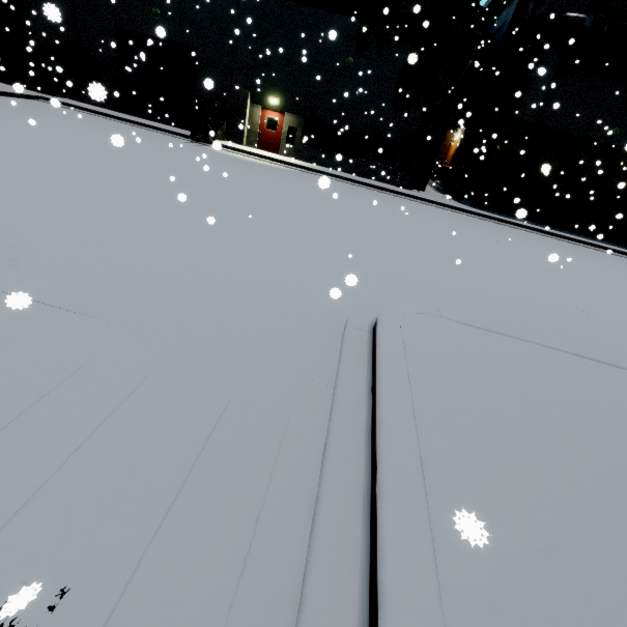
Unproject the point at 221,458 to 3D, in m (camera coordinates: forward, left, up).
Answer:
(2.64, 0.73, -1.15)

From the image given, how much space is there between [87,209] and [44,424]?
18.0 feet

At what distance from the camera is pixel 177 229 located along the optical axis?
266 inches

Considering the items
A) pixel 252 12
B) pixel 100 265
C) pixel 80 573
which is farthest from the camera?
pixel 252 12

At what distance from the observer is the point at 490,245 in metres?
12.7

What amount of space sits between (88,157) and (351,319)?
1060 cm

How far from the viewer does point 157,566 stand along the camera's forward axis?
1962mm

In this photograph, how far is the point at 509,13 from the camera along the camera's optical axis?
86.1 ft

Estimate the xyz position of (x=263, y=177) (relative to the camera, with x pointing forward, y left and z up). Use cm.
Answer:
(1426, 214, 585)

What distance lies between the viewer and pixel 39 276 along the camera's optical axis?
13.9ft

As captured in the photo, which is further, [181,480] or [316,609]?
[181,480]

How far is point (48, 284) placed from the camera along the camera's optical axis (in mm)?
4127

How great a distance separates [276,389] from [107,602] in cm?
195

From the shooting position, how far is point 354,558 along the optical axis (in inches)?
85.2

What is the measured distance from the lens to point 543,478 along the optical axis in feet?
9.31

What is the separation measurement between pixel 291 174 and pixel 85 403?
16200 millimetres

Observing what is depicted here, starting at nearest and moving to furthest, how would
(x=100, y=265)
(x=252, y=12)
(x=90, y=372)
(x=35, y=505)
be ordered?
(x=35, y=505) → (x=90, y=372) → (x=100, y=265) → (x=252, y=12)

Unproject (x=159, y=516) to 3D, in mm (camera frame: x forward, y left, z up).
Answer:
(2193, 1013, -1333)

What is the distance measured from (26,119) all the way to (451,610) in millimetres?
19465

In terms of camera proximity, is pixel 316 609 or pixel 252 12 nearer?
pixel 316 609

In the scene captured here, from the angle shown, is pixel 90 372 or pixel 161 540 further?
pixel 90 372

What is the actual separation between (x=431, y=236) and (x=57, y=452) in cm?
1159

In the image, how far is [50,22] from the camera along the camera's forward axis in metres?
20.0
